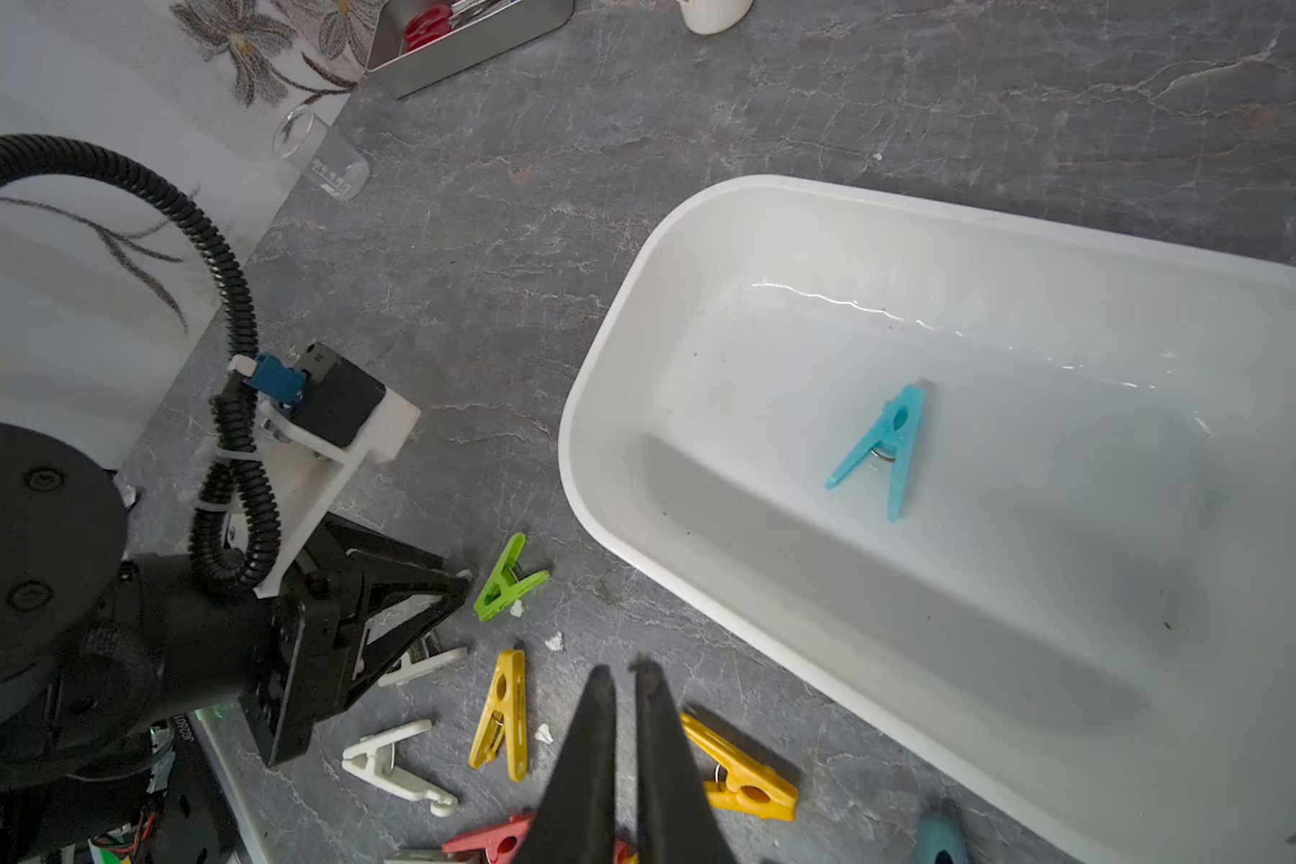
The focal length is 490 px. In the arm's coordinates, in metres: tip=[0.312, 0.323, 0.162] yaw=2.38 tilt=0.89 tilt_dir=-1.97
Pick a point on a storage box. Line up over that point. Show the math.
Storage box: at (588, 419)
Spot straight below the gripper: (747, 648)
Error right in the picture ≈ -0.054 m
Error up in the picture ≈ 0.091 m
Picture right, in the arm's axes = (cos(yaw), sin(yaw)) = (cos(2.38), sin(2.38)) = (-0.724, 0.690)
Picture up, in the arm's axes = (-sin(yaw), cos(yaw)) = (-0.690, -0.724)
Move = error right × picture right + error up × picture up = -0.054 × (-0.724, 0.690) + 0.091 × (-0.690, -0.724) = (-0.024, -0.103) m
New position = tip + move = (0.312, 0.323) + (-0.024, -0.103) = (0.288, 0.220) m
Distance to move = √((-0.024)² + (-0.103)²) = 0.106 m
Lined up before the move (within 0.02 m)? 0.106 ≥ 0.02, so no
